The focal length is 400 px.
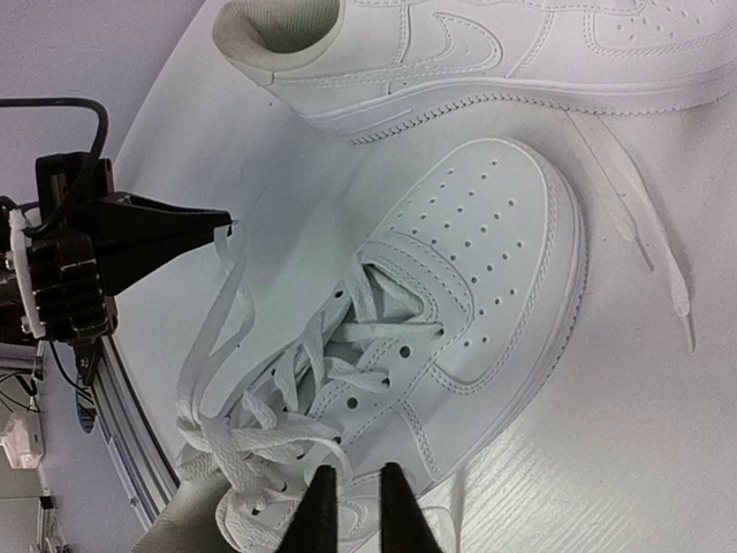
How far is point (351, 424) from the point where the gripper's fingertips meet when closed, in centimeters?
3.9

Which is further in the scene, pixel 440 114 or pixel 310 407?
pixel 440 114

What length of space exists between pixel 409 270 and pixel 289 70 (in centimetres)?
12.2

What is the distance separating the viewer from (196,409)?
0.13 meters

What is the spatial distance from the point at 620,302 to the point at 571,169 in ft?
0.23

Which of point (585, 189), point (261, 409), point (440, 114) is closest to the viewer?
point (261, 409)

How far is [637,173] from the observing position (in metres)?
0.15

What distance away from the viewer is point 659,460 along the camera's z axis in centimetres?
13.0

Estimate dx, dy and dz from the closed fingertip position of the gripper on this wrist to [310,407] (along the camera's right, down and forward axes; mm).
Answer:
(-19, -6, 37)

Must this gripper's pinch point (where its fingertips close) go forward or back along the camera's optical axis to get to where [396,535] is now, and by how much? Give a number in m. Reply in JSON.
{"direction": "back", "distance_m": 0.031}

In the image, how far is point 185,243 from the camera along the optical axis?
0.20m

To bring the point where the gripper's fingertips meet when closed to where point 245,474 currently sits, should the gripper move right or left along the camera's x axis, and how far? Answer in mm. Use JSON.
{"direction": "left", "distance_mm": 40}

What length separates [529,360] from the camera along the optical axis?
14.4 centimetres

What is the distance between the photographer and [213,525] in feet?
0.55

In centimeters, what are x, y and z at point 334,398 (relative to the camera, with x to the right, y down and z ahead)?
(-0.9, 4.2, 13.2)

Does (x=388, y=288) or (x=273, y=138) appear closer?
(x=388, y=288)

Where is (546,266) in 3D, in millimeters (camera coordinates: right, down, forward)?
(70, -4, 138)

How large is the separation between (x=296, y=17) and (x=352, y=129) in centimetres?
7.8

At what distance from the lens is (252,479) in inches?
4.62

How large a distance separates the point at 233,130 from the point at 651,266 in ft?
1.14

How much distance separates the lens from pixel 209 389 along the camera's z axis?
300mm

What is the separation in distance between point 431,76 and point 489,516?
0.22 metres

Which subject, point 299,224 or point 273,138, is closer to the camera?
point 299,224

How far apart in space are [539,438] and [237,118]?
1.160ft

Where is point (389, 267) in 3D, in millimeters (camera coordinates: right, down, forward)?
(11, -3, 142)

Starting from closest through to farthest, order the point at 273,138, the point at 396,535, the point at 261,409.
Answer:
the point at 396,535
the point at 261,409
the point at 273,138

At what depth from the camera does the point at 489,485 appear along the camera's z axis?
0.17 m
